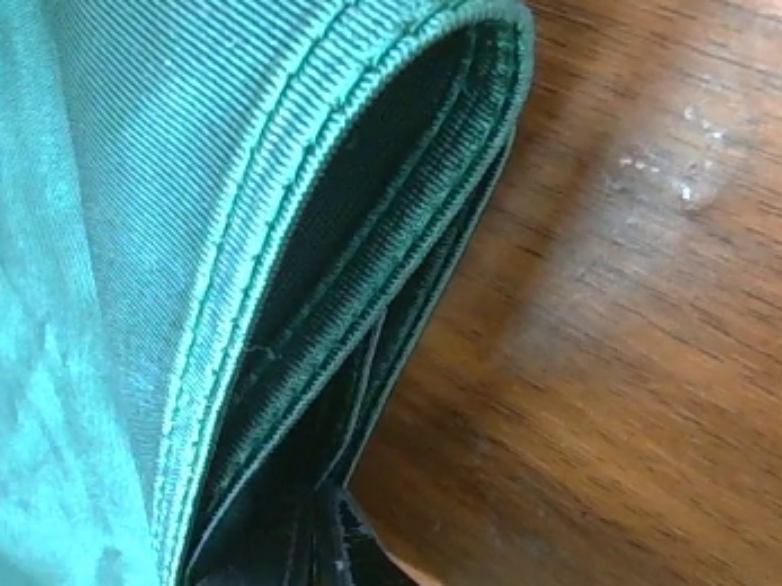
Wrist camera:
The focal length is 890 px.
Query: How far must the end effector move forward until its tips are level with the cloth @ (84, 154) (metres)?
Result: Roughly 0.025m.
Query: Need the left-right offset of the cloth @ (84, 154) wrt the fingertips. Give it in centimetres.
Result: For the cloth @ (84, 154): 3.3cm to the left.
